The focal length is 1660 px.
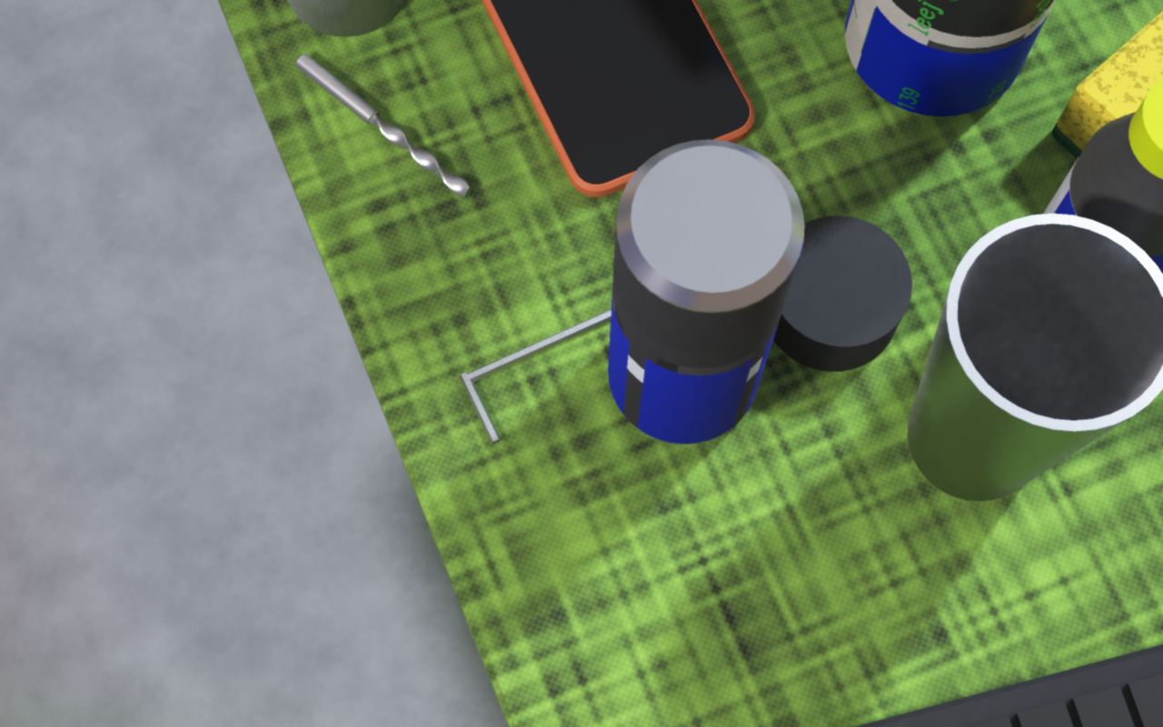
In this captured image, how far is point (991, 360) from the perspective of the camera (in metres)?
0.57

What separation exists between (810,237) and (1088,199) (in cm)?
10.0

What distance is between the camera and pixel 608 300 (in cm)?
59.9

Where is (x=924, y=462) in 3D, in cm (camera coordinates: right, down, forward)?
(11.7, 3.4, 56.6)

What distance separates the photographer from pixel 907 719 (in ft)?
1.76

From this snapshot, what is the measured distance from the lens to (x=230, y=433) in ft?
4.15

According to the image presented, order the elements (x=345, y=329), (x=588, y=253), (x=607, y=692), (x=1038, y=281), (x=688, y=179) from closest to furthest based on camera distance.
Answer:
(x=688, y=179) → (x=1038, y=281) → (x=607, y=692) → (x=588, y=253) → (x=345, y=329)

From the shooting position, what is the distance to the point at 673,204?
0.47 metres

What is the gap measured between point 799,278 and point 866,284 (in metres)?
0.02

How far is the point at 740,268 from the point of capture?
0.46 meters

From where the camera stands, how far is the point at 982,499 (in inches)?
22.46

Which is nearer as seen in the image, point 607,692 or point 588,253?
point 607,692

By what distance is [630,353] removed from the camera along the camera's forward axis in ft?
1.70

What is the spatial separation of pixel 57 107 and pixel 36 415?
0.27 metres

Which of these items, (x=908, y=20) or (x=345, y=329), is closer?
(x=908, y=20)

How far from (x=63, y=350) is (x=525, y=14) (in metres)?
0.77

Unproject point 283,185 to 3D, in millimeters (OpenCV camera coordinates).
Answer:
(-239, -143, 1336)
